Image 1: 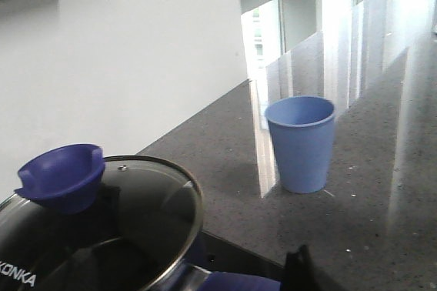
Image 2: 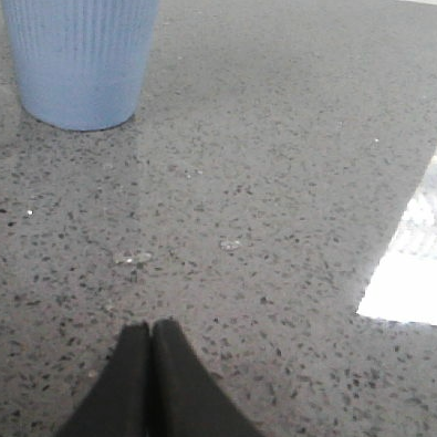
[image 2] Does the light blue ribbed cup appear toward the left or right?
left
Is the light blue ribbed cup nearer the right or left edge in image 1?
right
